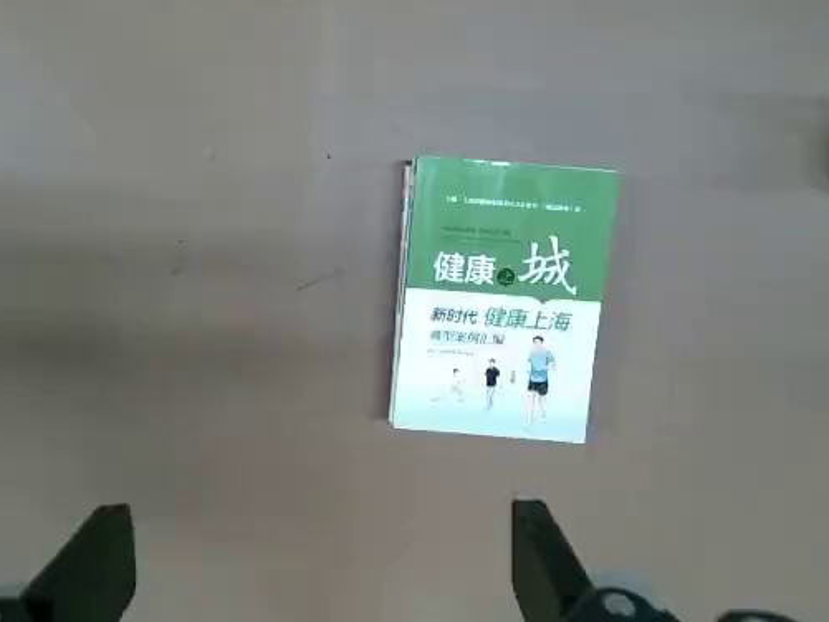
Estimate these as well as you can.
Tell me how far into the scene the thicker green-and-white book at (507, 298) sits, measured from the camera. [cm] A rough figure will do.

55 cm

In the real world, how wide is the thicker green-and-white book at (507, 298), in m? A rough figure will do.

0.18 m

